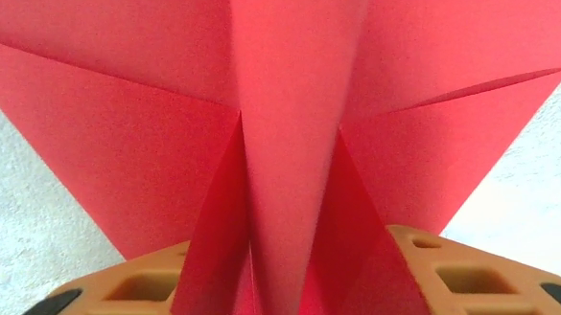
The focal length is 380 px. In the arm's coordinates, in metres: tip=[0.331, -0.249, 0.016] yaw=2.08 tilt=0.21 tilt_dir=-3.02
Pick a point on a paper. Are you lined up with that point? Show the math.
Paper: at (244, 64)
Going straight down, the gripper lands at: (306, 243)
Offset right in the image ≈ -0.013 m
Offset up in the image ≈ 0.046 m
Image right, in the arm's axes = (cos(yaw), sin(yaw)) = (cos(2.08), sin(2.08)) = (-0.487, 0.873)
Image up, in the arm's axes = (-sin(yaw), cos(yaw)) = (-0.873, -0.487)
Move = offset right × image right + offset up × image up = -0.013 × (-0.487, 0.873) + 0.046 × (-0.873, -0.487) = (-0.034, -0.034) m
New position = tip + move = (0.331, -0.249) + (-0.034, -0.034) = (0.297, -0.283) m
Distance to move = √((-0.034)² + (-0.034)²) = 0.048 m
Lined up (within 0.02 m)? 0.048 ≥ 0.02, so no
